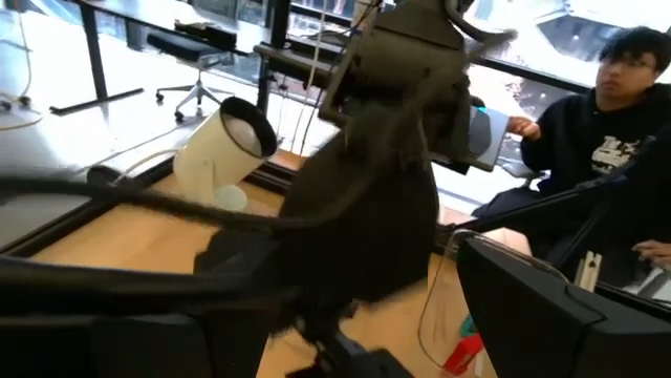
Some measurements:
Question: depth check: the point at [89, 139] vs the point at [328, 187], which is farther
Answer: point at [89, 139]

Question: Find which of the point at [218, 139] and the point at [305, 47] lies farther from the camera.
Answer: point at [305, 47]

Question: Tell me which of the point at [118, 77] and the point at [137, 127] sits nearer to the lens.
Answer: point at [137, 127]

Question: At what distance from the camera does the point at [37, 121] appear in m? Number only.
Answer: 2.16

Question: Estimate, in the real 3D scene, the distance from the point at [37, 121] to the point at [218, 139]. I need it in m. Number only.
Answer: 2.46

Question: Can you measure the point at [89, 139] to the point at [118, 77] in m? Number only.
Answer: 1.09

